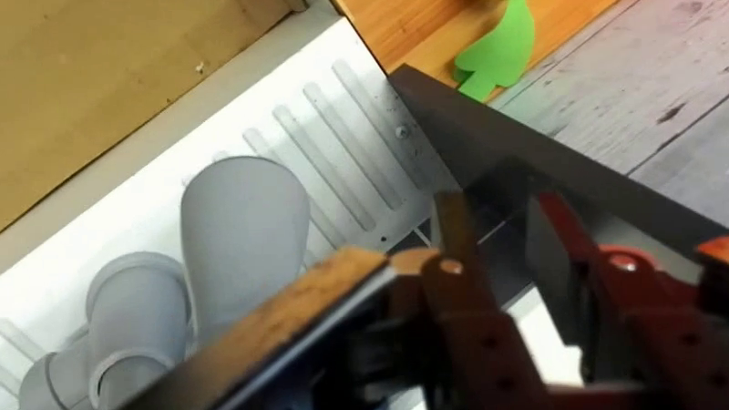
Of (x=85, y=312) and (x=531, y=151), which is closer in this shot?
(x=531, y=151)

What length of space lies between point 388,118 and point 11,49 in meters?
0.220

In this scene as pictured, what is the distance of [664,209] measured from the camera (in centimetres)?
16.4

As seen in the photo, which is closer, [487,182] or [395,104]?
[487,182]

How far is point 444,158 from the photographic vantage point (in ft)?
1.135

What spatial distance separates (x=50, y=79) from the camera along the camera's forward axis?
39.5 cm

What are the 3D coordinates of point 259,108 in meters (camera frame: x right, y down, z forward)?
(-0.051, -0.047, 0.327)

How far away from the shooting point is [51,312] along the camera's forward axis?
1.101ft

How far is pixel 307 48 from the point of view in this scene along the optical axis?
1.059 ft

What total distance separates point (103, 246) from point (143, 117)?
0.116m

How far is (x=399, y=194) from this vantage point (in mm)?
357

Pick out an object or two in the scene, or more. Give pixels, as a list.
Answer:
- spout (243, 238)

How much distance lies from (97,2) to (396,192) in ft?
0.673

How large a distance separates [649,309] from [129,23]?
0.364 metres

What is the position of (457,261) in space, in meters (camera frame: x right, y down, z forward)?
(0.018, 0.011, 0.129)

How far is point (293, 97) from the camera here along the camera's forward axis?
12.94 inches

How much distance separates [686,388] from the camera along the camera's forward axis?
3.41 inches

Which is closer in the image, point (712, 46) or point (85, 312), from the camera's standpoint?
point (712, 46)
